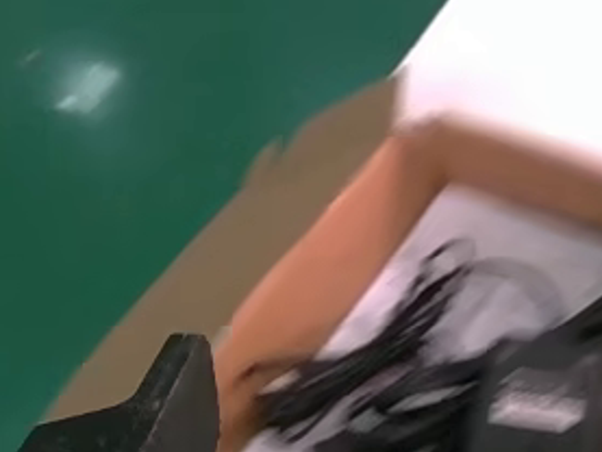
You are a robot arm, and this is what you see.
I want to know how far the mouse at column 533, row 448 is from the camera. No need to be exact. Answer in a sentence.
The mouse at column 533, row 448 appears at a camera distance of 35 centimeters.

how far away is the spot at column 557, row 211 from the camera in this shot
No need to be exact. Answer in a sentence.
From the look of it, the spot at column 557, row 211 is 46 centimeters from the camera.

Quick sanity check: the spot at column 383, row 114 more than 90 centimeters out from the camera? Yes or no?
No.

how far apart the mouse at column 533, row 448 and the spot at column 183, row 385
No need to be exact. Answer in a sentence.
The actual distance between the mouse at column 533, row 448 and the spot at column 183, row 385 is close to 24 centimeters.

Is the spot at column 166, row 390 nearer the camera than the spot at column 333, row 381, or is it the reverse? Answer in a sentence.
Of the spot at column 333, row 381 and the spot at column 166, row 390, the one nearer the lens is the spot at column 166, row 390.

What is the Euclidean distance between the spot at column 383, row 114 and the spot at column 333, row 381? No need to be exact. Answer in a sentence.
In the real scene, the spot at column 383, row 114 and the spot at column 333, row 381 are separated by 15 centimeters, point to point.

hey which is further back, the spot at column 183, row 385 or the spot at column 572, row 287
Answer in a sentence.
Comparing the spot at column 572, row 287 and the spot at column 183, row 385, the more distant object is the spot at column 572, row 287.

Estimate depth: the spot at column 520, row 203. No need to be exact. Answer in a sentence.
Along the camera's viewing axis, the spot at column 520, row 203 is 48 centimeters out.

